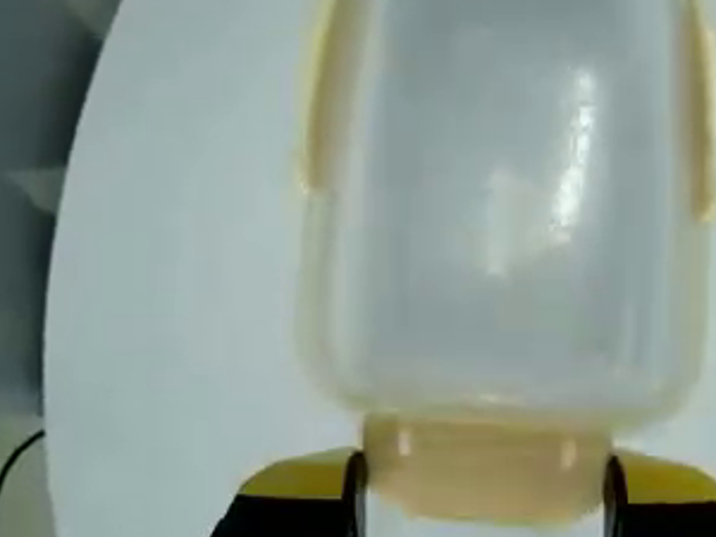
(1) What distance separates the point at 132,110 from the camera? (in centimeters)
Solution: 26.3 cm
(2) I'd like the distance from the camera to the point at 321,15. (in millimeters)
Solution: 237 mm
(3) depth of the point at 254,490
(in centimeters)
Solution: 8.9 cm
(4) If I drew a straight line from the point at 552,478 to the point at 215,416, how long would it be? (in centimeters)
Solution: 17.4 cm
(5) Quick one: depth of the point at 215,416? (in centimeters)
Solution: 23.7 cm
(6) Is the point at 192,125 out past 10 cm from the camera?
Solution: yes
